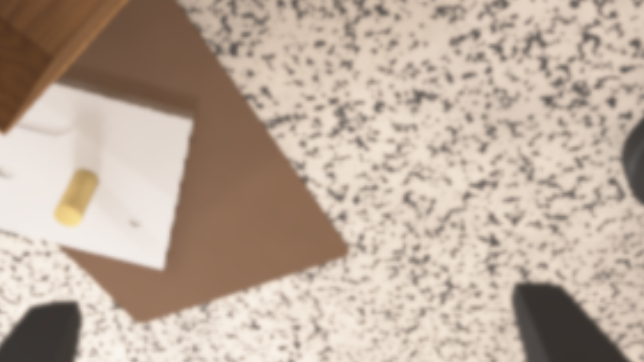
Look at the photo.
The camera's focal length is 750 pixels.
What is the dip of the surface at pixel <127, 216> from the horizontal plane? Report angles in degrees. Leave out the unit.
3

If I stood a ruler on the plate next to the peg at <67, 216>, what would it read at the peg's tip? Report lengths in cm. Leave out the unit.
4.1

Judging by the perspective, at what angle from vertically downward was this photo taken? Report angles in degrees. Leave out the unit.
39

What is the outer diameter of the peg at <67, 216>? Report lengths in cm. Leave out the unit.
2.0

